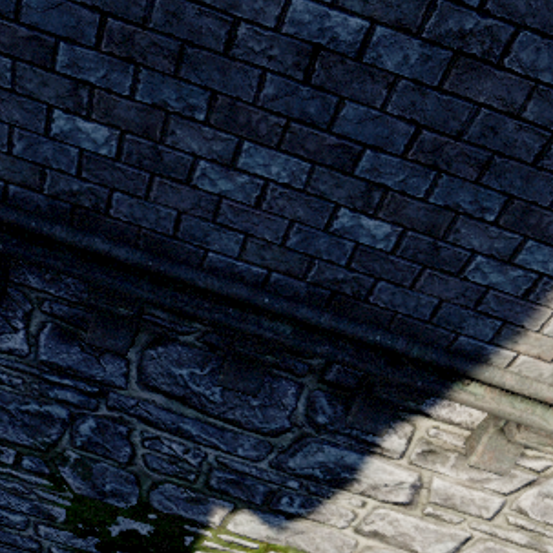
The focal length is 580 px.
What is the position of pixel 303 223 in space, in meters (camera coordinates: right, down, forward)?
(0.15, -0.29, 3.04)

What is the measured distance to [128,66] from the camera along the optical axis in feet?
8.48

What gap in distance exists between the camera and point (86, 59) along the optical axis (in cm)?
259

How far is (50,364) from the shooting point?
498 centimetres

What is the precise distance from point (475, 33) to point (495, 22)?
9 cm

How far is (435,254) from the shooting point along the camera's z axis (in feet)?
10.0

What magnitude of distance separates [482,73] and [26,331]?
12.8ft

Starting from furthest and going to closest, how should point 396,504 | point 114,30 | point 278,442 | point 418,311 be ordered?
point 396,504 → point 278,442 → point 418,311 → point 114,30

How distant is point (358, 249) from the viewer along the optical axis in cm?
311

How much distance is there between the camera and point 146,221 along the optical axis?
3189 mm

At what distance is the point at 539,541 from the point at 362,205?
4.25 meters

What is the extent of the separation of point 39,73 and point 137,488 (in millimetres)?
4438

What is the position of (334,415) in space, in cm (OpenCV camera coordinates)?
(47, 104, 488)

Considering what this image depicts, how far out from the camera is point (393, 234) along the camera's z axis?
301 centimetres

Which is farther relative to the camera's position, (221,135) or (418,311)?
(418,311)

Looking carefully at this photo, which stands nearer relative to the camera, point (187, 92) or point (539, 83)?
point (539, 83)

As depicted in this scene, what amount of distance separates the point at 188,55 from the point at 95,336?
8.17 feet

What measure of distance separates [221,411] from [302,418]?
66 cm

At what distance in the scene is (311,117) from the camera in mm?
2627

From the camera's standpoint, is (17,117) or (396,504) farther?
(396,504)

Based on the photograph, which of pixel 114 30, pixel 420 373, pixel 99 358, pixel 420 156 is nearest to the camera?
pixel 114 30

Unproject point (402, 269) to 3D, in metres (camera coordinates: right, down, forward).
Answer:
(0.68, -0.06, 3.15)

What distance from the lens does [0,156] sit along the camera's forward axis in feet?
9.95
